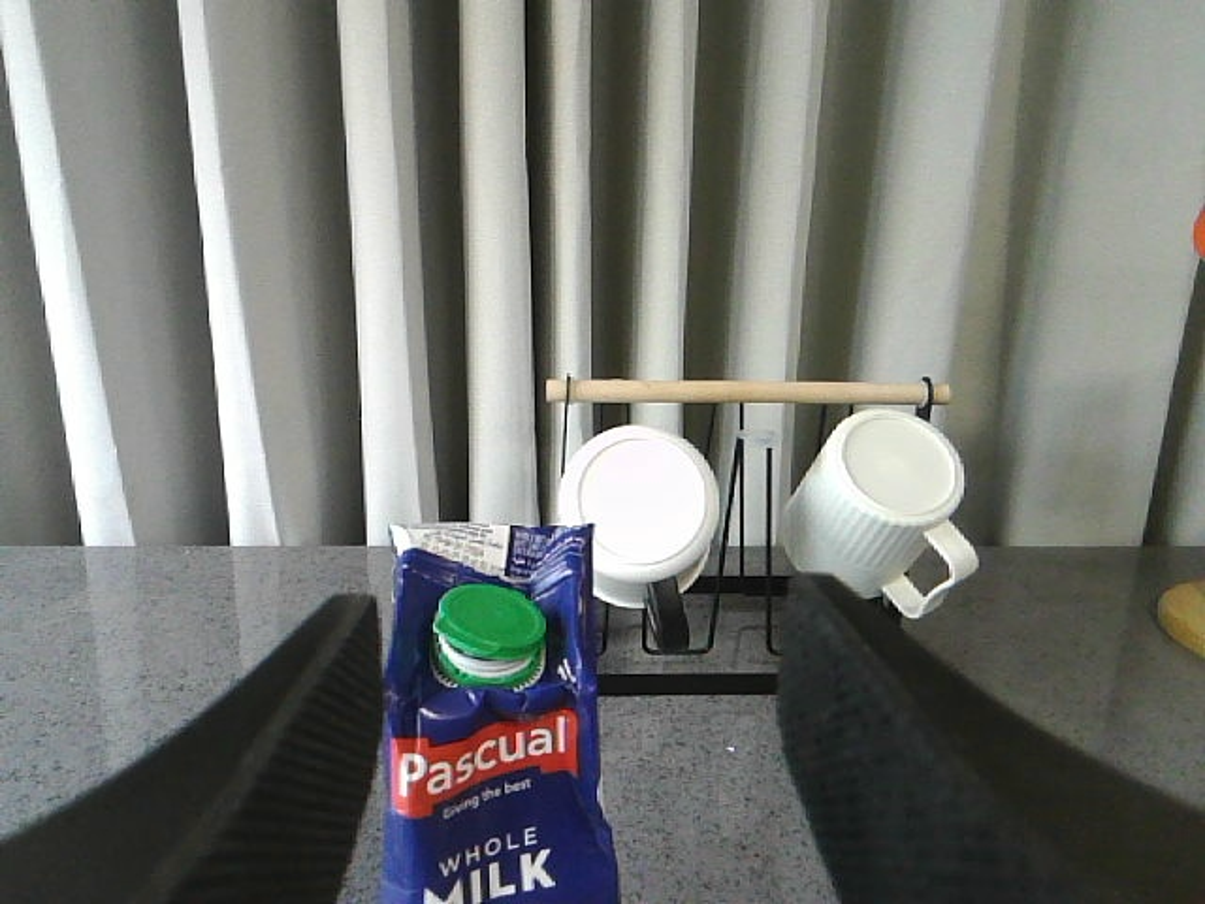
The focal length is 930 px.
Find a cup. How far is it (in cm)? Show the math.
Location: (876, 500)
Edge pixels: (808, 472), (965, 539)
Size in pixels = √((965 - 808)² + (539 - 472)²) = 171 px
Physical size ≈ 8.8 cm
Distance = focal length · physical size / size in pixels = 930 · 8.8 / 171 = 47.9 cm
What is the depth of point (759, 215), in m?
0.659
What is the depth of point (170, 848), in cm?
6.3
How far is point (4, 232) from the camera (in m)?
0.693
